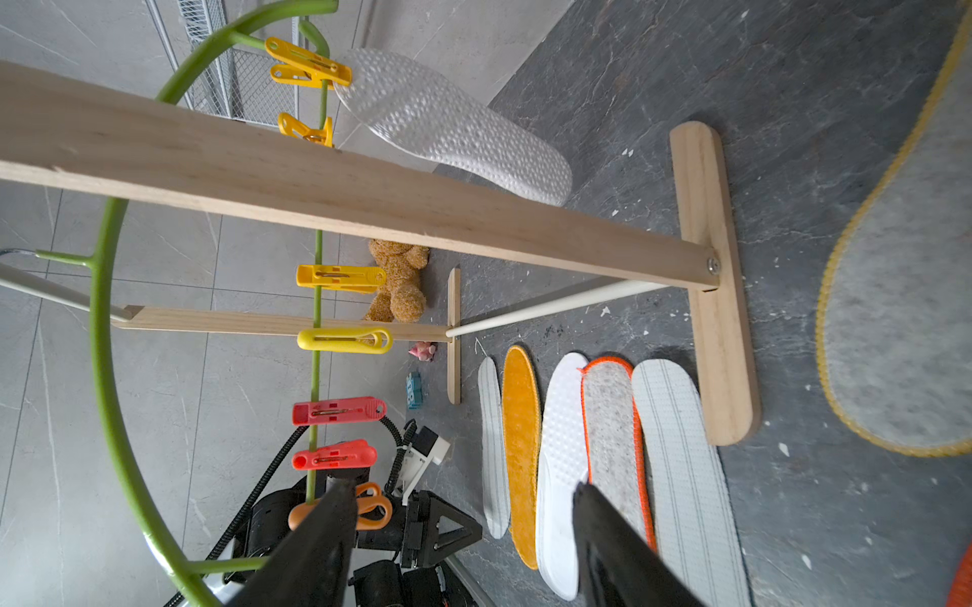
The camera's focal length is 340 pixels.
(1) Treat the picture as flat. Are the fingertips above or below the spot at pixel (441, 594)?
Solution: Above.
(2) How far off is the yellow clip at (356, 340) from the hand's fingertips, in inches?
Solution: 6in.
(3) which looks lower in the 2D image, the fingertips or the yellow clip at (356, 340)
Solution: The fingertips.
